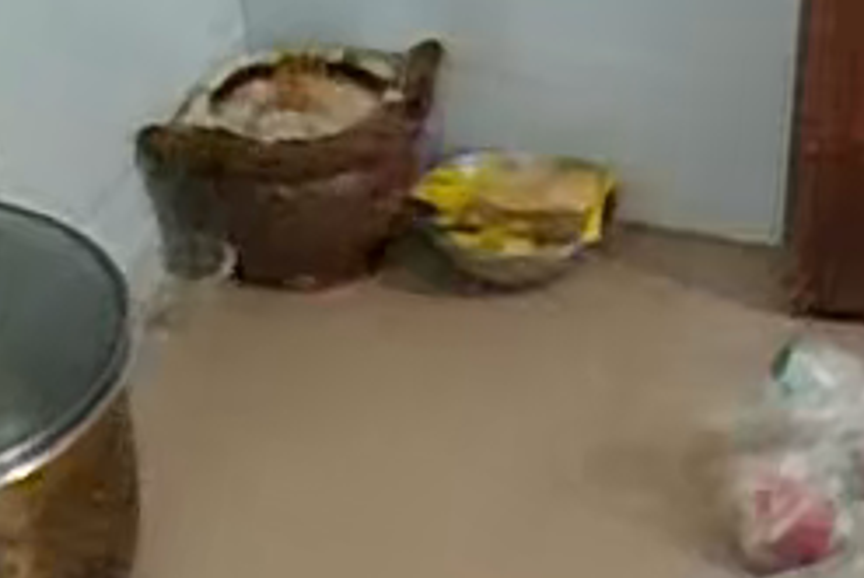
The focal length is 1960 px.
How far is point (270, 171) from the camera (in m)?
1.01
